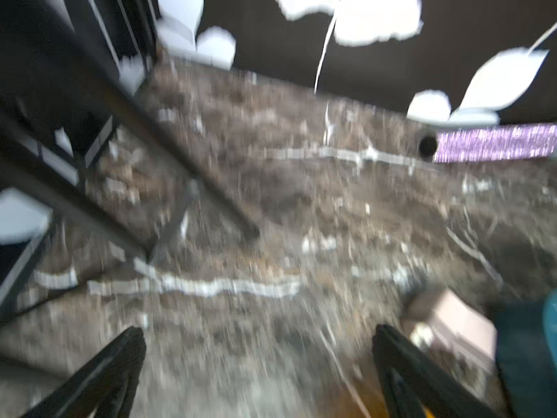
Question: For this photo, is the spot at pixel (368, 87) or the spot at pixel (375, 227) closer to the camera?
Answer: spot at pixel (375, 227)

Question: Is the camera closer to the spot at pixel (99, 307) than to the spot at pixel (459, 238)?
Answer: yes

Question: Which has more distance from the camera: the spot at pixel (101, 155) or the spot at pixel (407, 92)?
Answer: spot at pixel (407, 92)

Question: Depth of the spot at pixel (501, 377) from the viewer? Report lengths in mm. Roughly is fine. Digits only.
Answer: 269

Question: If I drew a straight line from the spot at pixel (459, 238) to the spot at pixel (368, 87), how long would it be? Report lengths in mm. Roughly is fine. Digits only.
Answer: 241

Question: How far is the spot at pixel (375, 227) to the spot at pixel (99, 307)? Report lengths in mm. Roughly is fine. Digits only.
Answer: 324

